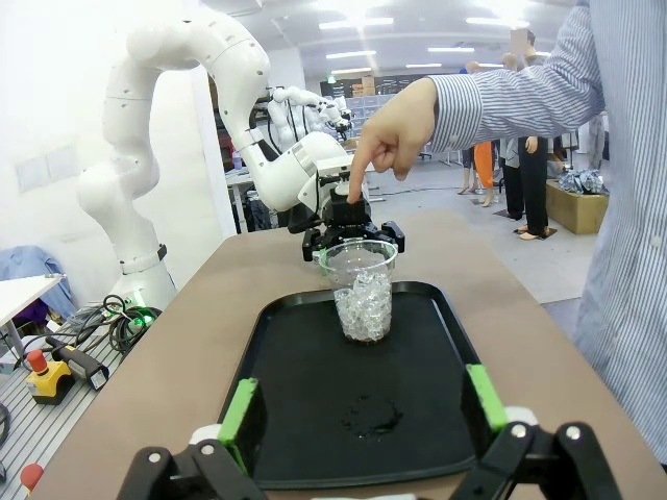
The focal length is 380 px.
Camera-to-surface at [471, 318] range?
[A] 0.441 m
[B] 0.663 m
A
The tray at pixel [314, 416] and the cup at pixel [363, 289]: distance?
[A] 0.141 m
[B] 0.095 m
A
Depth to the surface at [515, 252], please.
[A] 2.817 m
[B] 1.480 m
[C] 5.363 m
A
What's the camera depth reading for the surface at [50, 294]?
[A] 1.937 m
[B] 4.079 m
A
does the surface at [90, 47] sit closer to the lens than the cup at pixel [363, 289] does
[A] No
[B] Yes
A
how far away is the tray at pixel [314, 416] from the camera in this shot
[A] 0.051 m
[B] 0.096 m
[C] 0.179 m
[D] 0.334 m
D
